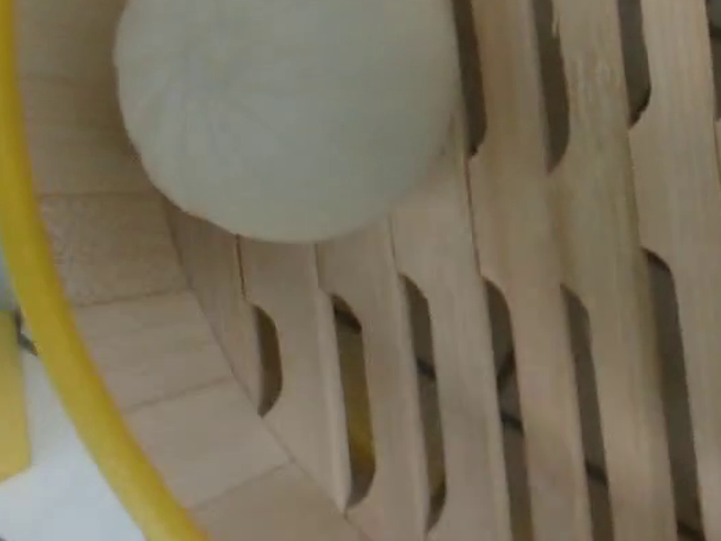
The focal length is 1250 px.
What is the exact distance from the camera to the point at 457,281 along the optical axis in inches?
8.20

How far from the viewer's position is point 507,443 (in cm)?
21.0

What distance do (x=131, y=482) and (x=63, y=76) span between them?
2.47 inches

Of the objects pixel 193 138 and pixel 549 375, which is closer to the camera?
pixel 193 138

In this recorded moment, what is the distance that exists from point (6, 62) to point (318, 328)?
0.065m

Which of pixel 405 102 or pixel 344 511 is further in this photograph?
pixel 344 511

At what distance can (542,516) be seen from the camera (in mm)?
209

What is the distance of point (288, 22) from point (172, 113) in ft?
0.072

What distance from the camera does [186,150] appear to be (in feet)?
0.613

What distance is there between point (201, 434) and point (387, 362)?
0.106ft

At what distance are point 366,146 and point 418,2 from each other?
0.023 metres

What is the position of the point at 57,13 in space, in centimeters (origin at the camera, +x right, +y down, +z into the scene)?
(-4.5, -3.9, 20.1)

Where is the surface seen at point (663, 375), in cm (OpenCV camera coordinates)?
(4.9, 1.8, 20.2)

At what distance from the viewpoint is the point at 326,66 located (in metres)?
0.177

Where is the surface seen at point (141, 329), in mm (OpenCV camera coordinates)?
(-34, 9, 206)

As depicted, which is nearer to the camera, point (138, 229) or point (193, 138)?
point (193, 138)

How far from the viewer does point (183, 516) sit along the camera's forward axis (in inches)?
7.41

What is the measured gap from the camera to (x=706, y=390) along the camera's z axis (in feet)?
0.645

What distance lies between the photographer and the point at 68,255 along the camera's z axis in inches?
7.83

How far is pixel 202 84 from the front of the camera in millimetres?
182

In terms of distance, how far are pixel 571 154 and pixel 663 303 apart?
29mm
